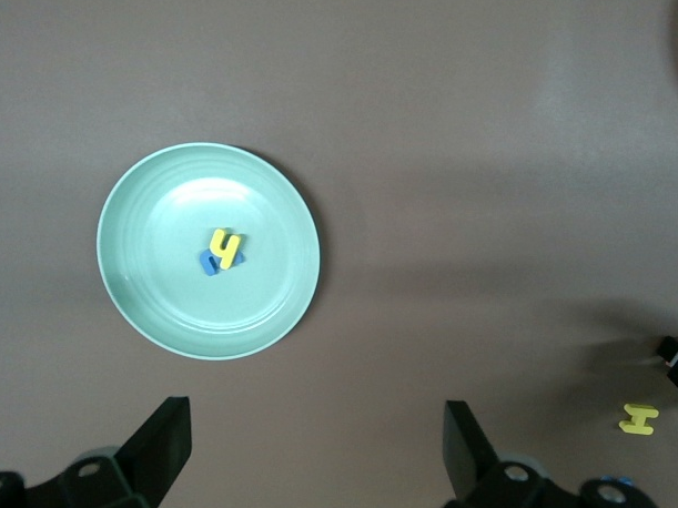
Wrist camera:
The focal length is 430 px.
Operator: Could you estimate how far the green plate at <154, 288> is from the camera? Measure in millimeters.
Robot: about 411 mm
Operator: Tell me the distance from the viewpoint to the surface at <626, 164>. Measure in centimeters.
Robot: about 39.0 cm
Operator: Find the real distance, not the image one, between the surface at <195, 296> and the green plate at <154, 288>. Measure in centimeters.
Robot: about 3.9 cm
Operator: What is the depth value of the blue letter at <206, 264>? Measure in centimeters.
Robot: about 40.0 cm
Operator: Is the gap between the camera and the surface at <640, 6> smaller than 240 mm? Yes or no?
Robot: no
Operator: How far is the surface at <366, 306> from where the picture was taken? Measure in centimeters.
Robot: about 42.1 cm
